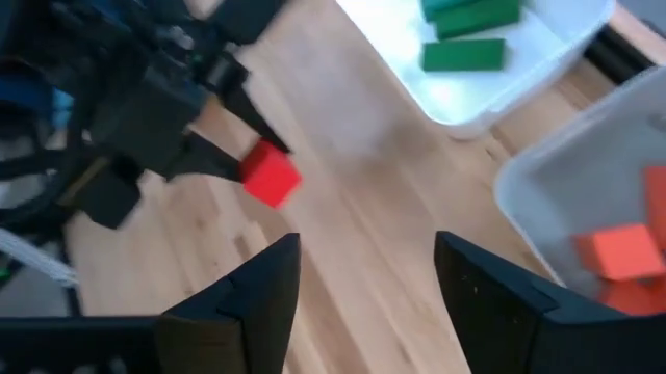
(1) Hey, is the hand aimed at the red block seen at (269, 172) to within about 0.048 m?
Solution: No
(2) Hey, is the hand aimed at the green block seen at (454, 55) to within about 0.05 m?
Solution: No
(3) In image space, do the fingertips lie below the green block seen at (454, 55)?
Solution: Yes.
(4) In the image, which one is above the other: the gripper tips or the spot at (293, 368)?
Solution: In the image, the gripper tips are above the spot at (293, 368).
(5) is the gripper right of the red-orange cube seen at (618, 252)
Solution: No
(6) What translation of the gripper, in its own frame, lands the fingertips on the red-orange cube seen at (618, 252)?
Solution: The hand-frame displacement from the fingertips to the red-orange cube seen at (618, 252) is 165 mm right, 56 mm down and 87 mm forward.
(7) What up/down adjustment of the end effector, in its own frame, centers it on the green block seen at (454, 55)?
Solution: In the gripper's own frame, the vertical correction needed to align with the green block seen at (454, 55) is 62 mm up.
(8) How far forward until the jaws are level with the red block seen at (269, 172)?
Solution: The axial distance from the jaws to the red block seen at (269, 172) is 124 mm.
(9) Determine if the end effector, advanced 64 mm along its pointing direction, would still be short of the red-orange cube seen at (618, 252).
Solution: Yes
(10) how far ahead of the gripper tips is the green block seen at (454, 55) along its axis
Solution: The fingertips would draw even with the green block seen at (454, 55) after a forward move of 248 mm.
